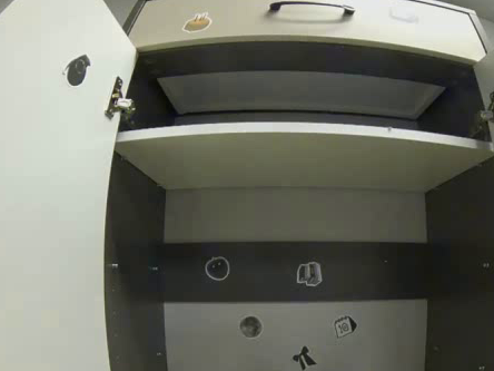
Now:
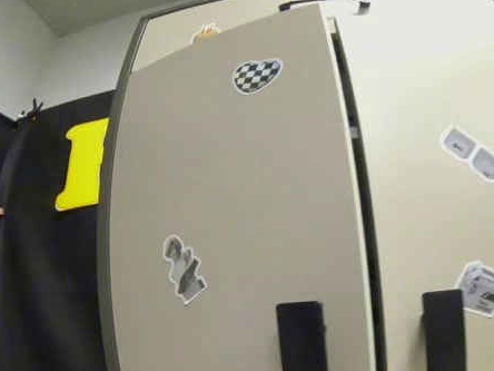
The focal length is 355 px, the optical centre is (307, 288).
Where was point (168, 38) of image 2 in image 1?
[163, 22]
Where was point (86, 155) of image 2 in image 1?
hidden
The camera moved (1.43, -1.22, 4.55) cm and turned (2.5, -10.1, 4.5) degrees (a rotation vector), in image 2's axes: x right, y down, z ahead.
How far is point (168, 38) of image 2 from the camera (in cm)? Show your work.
Same point in image 1: (163, 22)
Lens distortion: too large to triangulate
Estimated depth ≈ 34.1 cm
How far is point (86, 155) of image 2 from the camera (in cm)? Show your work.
Same point in image 1: hidden, so can't triangulate
Estimated depth ≈ 81.5 cm
